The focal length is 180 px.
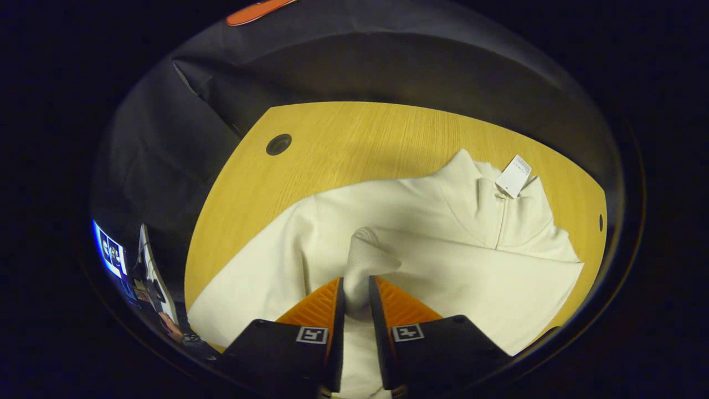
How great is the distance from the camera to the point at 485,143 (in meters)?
0.223

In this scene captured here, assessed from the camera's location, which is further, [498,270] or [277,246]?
[277,246]

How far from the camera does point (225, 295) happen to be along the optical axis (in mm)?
194

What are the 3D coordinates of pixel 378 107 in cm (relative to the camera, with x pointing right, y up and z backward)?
(4.5, 21.0, -29.4)

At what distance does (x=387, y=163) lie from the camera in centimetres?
23.9

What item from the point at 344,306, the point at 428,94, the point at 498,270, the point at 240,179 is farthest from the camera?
the point at 240,179

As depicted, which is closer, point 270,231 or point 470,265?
point 470,265

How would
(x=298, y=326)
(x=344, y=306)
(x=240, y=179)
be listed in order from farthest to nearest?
(x=240, y=179), (x=344, y=306), (x=298, y=326)

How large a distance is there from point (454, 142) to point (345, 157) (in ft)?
0.575

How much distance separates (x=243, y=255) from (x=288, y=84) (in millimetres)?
403

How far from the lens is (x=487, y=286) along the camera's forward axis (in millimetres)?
137

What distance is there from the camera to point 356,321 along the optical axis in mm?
128

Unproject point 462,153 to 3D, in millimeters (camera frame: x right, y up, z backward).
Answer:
(148, 79, -206)

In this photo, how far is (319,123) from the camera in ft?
1.000

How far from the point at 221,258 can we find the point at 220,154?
468 mm

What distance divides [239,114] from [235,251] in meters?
0.487

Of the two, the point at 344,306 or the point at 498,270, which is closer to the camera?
the point at 344,306

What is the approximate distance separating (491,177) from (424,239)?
139 mm

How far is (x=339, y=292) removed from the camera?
11.6 cm

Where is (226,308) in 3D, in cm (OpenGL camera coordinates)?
(-21.4, -19.7, -18.4)

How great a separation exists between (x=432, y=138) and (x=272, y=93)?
396 millimetres

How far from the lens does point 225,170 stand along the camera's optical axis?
0.316 meters

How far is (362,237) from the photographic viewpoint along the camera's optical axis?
0.185 metres
